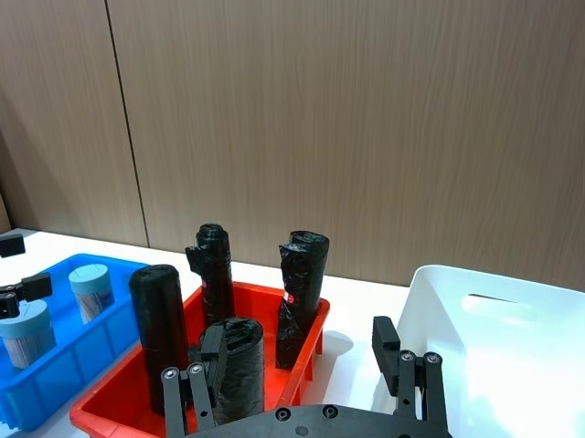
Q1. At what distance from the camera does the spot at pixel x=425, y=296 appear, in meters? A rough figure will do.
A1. 0.45

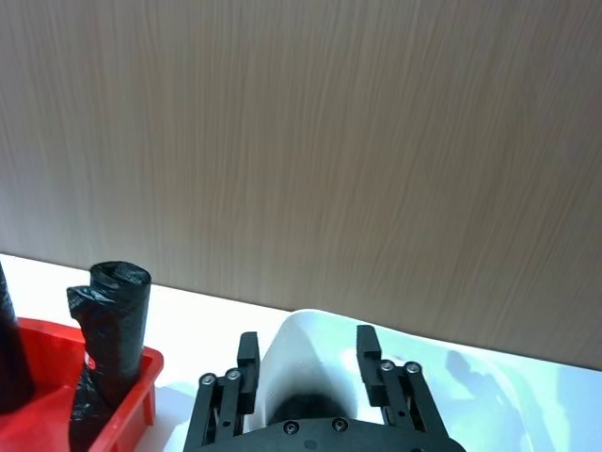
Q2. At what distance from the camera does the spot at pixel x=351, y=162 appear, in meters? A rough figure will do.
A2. 0.41

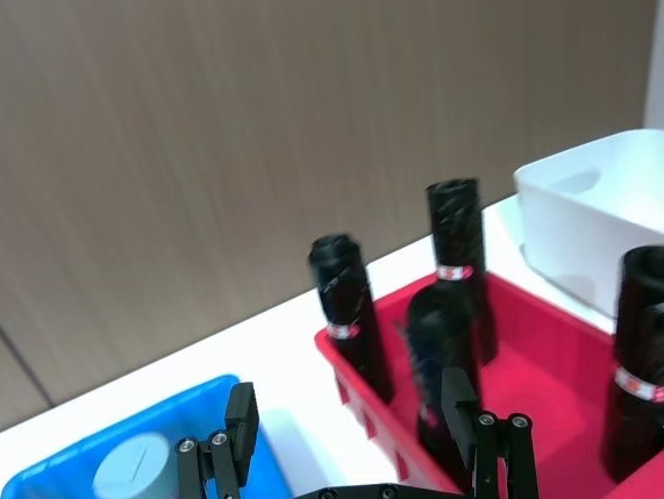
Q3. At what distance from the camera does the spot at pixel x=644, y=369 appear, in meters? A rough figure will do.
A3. 0.25

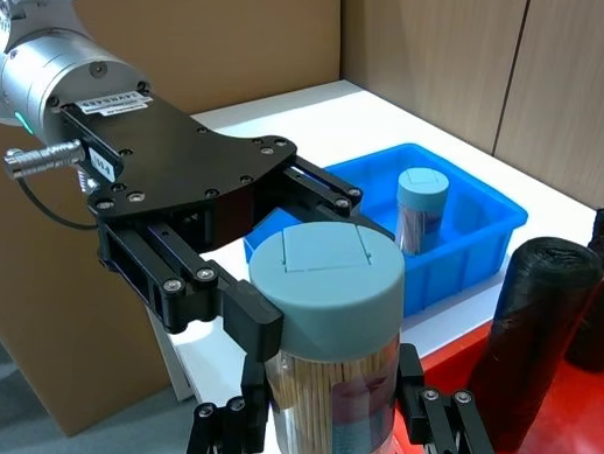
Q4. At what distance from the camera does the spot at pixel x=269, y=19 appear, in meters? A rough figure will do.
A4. 0.76

